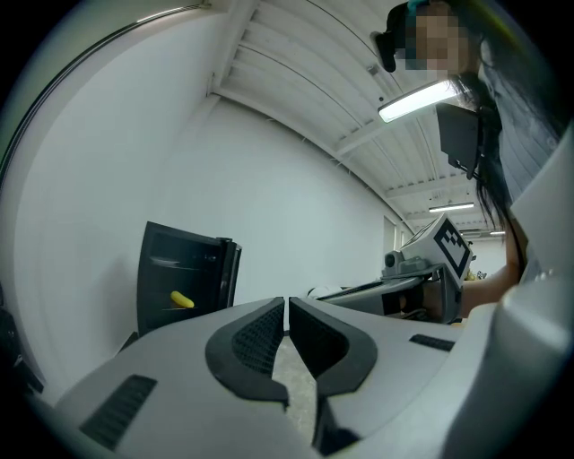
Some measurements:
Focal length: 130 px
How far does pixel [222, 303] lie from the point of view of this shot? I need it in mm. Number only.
589
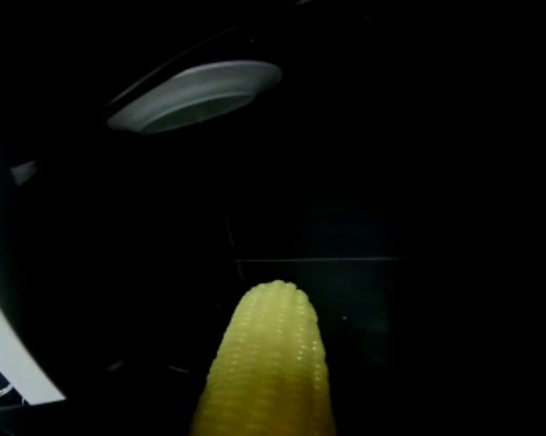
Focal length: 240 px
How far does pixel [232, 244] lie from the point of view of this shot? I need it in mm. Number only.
404
